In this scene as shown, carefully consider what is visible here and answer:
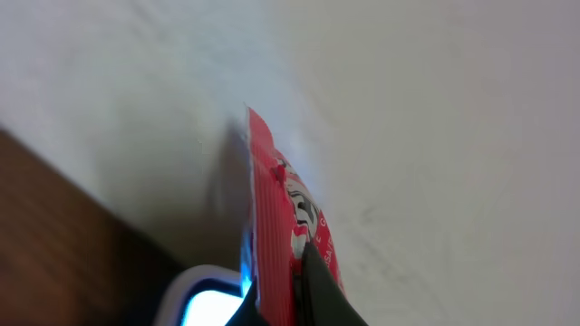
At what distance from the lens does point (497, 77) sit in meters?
0.142

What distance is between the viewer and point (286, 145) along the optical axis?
0.584 ft

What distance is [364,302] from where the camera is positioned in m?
0.239

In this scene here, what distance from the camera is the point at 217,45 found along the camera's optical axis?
157mm

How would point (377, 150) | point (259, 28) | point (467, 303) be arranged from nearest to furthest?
point (259, 28), point (377, 150), point (467, 303)

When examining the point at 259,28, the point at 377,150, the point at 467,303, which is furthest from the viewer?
the point at 467,303

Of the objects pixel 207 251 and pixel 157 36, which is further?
pixel 207 251

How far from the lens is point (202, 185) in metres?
0.206

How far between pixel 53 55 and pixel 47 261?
130 millimetres

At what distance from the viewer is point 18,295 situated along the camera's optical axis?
0.170 metres

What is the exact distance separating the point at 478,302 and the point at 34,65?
34.3cm

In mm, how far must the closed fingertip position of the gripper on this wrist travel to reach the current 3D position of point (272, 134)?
96

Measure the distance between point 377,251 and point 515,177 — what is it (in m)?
0.095

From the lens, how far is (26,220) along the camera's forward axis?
0.192 meters

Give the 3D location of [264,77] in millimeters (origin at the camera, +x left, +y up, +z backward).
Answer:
(13, 46, -161)

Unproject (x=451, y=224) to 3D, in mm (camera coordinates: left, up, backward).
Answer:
(-105, -40, -187)

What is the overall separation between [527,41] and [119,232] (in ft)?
0.943

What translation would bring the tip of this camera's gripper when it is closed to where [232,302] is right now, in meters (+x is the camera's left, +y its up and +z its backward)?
(0.030, -0.044, -0.068)

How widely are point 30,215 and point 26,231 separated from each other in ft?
0.037

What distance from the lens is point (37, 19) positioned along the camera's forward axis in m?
0.166

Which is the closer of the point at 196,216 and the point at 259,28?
the point at 259,28

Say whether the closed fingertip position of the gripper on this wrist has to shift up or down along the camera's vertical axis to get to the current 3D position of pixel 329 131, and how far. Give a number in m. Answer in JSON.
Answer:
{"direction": "up", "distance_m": 0.052}

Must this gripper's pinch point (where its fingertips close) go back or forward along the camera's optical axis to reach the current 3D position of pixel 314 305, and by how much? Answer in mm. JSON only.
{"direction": "back", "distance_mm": 35}

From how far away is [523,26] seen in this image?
13.1 centimetres

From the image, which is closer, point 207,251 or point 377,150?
point 377,150

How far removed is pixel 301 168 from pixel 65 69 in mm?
157

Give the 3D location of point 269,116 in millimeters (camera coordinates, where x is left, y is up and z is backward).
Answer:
(10, 26, -171)
